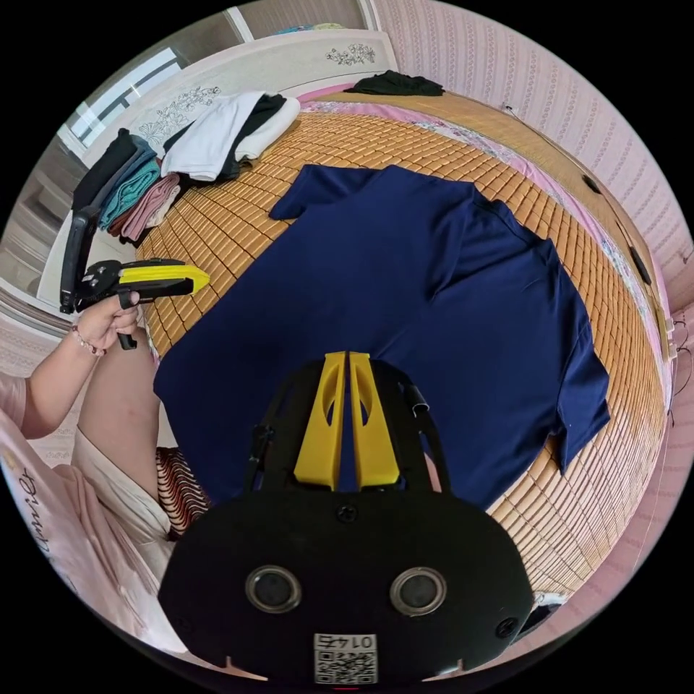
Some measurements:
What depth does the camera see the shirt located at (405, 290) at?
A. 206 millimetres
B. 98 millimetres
A
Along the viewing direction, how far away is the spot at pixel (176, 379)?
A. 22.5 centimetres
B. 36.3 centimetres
A
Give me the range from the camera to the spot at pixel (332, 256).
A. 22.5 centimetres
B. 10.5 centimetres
A
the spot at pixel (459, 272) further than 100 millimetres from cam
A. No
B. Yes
B
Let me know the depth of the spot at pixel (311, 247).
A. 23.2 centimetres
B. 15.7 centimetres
A
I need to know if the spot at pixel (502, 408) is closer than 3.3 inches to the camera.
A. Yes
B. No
B
